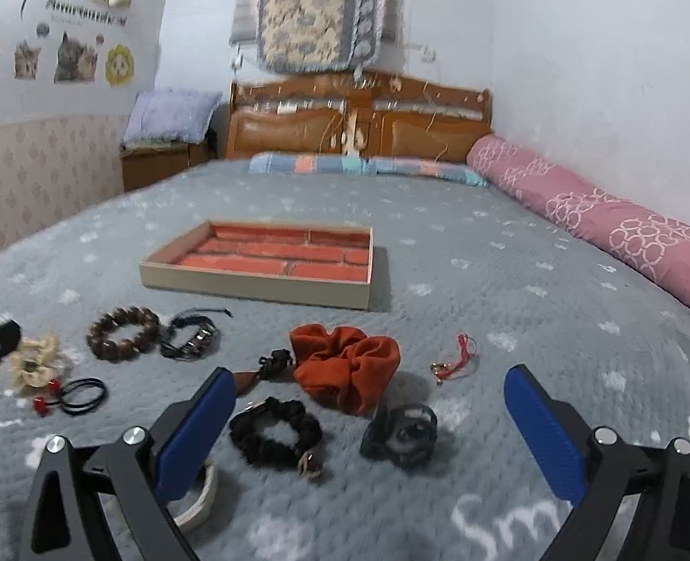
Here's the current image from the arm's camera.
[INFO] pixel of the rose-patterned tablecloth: not in frame
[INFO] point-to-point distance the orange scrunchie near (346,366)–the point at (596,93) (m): 1.4
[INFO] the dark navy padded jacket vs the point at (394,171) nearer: dark navy padded jacket not found
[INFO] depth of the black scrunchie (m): 0.2
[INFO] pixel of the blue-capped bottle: not visible
